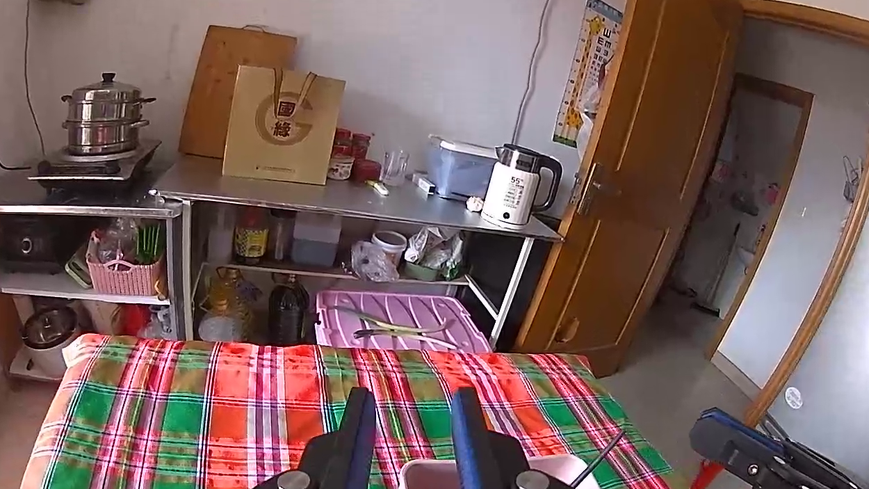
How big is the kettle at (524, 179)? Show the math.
Real span: about 24.0 cm
Endpoints: (514, 227), (531, 149)
Span in pixels = sqrt((531 - 514)^2 + (227 - 149)^2) = 80 px
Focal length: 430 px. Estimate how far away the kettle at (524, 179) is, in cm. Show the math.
Distance = focal length * real span / span in pixels = 430 * 24.0 / 80 = 129.0 cm
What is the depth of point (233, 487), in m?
0.35
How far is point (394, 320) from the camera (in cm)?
140.7
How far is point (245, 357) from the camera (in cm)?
50.9
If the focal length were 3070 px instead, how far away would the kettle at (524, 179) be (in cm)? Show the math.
Distance = focal length * real span / span in pixels = 3070 * 24.0 / 80 = 921.0 cm
